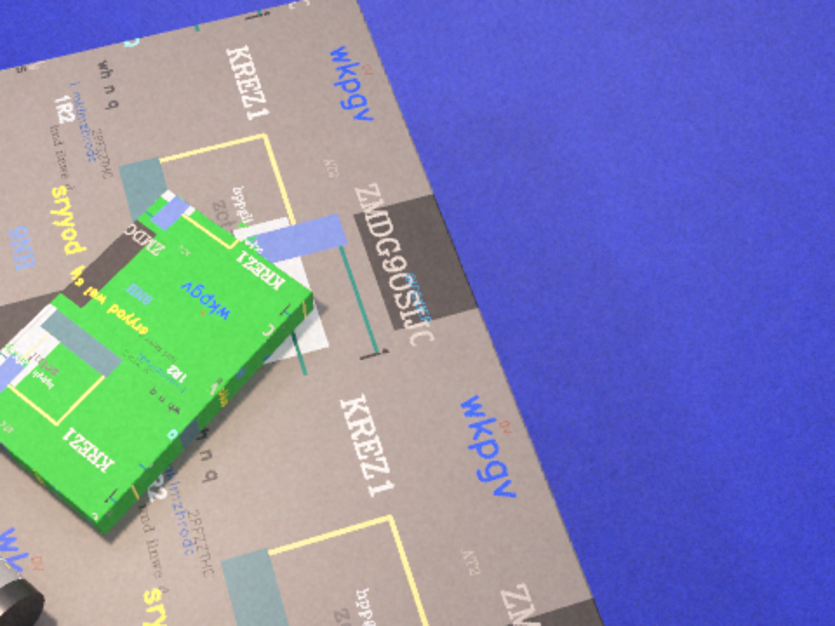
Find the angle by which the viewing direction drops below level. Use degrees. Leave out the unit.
62
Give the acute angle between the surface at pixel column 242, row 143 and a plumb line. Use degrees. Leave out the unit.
90
